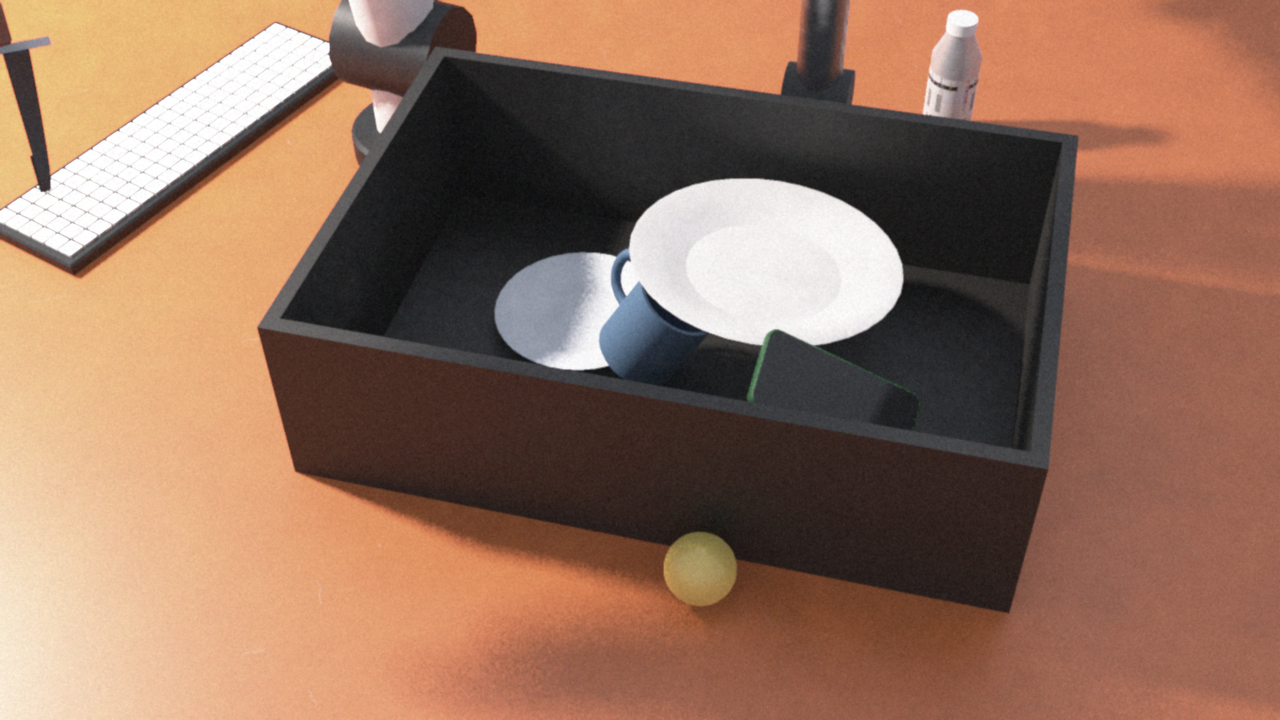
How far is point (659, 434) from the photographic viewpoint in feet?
3.70

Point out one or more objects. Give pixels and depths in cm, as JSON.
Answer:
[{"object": "ball", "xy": [700, 569], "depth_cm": 113.9}, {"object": "mug", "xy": [644, 334], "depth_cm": 127.5}]

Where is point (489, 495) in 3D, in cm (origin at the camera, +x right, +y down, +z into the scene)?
(-12.3, 11.1, 123.4)

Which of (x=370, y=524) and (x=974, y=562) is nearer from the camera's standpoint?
(x=974, y=562)

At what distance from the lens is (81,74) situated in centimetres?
171.0

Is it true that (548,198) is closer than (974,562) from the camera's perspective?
No

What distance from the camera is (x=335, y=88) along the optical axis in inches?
66.30

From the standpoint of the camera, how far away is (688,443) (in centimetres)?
112.6

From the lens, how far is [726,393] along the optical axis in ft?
4.38

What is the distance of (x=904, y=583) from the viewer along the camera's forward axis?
1176mm

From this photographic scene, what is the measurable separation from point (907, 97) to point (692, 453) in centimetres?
68.6

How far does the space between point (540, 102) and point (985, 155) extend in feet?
1.37

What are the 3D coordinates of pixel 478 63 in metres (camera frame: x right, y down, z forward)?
(-0.152, -0.280, 1.419)

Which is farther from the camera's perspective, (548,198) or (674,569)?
(548,198)

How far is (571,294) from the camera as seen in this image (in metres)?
1.43

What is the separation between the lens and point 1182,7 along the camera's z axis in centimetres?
178.2

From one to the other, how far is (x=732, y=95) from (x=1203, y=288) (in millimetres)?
487

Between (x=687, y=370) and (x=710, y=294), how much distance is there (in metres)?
0.10
